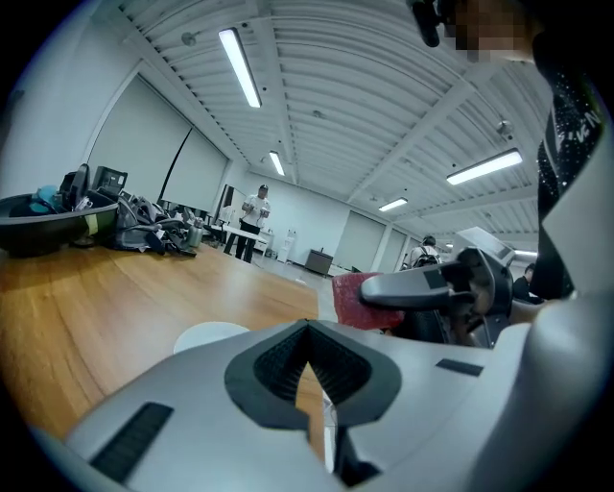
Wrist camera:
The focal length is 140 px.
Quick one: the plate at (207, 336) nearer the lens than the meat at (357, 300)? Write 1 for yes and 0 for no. 0
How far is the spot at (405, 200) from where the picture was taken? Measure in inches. around 107.6 in
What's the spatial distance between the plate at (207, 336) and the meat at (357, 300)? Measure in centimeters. around 25.4 cm
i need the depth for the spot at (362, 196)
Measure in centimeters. around 414.6 cm
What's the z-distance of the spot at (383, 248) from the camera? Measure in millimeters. around 4514 mm
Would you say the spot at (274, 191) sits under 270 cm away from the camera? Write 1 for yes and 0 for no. 0
